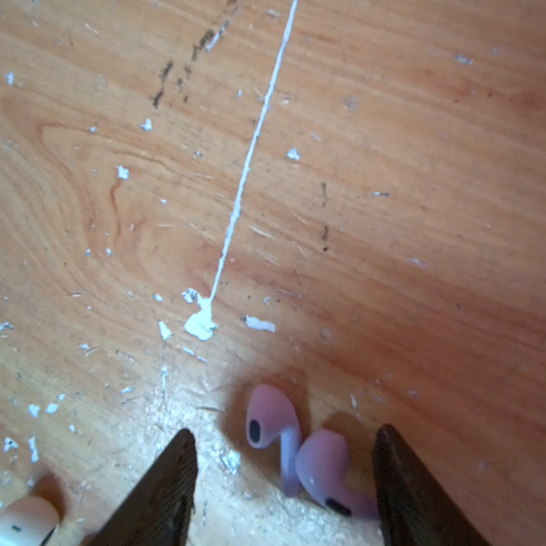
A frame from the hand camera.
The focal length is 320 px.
Prompt: Where does the lavender earbud at pixel (x=273, y=421) lie vertically with respect to the gripper's line of approach, according to the wrist camera?
Response: 0.7 cm up

Prompt: What's the depth of the lavender earbud at pixel (x=273, y=421) in this frame?
Response: 9.3 cm

Prompt: Could you tell me how far to the left or right the lavender earbud at pixel (x=273, y=421) is from the fingers?
Response: 0.3 cm to the left

